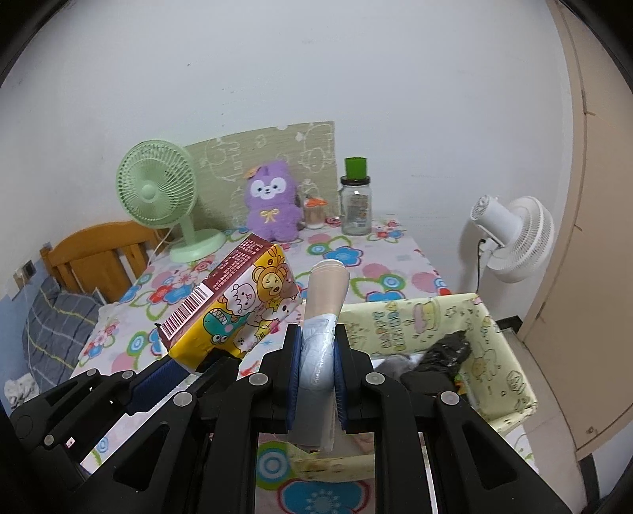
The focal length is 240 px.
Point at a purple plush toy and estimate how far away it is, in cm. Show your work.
Location: (273, 218)
Endpoints: (245, 204), (295, 200)
Size in pixels = √((295 - 245)² + (204 - 200)²) = 50 px
Actual size ≈ 12.7 cm
Depth = focal length · actual size / size in pixels = 240 · 12.7 / 50 = 61.0 cm
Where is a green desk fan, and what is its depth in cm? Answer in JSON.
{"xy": [157, 191], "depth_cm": 42.4}
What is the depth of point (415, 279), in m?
0.424
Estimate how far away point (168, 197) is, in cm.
44.3
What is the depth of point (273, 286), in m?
0.122
